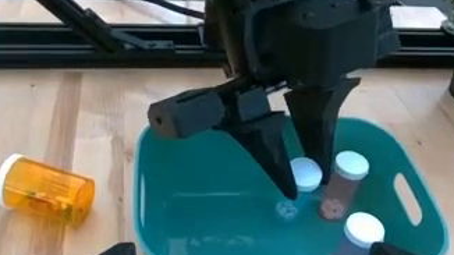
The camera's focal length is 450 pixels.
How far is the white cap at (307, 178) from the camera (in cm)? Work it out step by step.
Real size ≈ 2.7 cm
Edge pixels: (302, 156), (311, 191)
Size in pixels = √((311 − 302)² + (191 − 156)²) = 36 px
Depth = focal length × real size / size in pixels = 450 × 2.7 / 36 = 33.8 cm
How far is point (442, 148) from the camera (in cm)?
47.8
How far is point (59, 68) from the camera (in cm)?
52.4
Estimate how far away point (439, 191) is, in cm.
43.1
